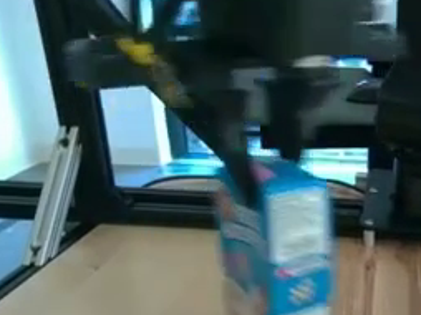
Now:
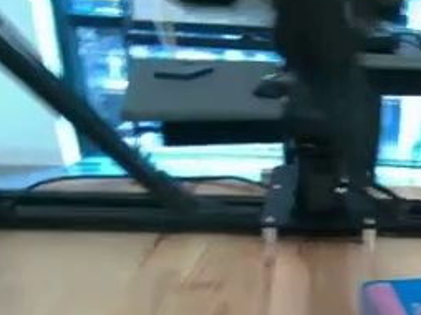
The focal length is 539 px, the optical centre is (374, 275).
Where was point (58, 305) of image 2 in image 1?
[176, 298]
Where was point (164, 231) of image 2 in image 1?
hidden
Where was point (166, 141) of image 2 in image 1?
[263, 144]
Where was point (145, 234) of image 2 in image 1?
hidden
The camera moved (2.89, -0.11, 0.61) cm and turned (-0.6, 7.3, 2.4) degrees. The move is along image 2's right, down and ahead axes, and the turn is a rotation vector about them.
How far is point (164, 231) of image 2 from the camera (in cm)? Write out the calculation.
Match in image 1: hidden, so can't triangulate
Depth ≈ 59.2 cm
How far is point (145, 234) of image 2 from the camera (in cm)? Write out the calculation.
Match in image 1: hidden, so can't triangulate
Depth ≈ 58.5 cm
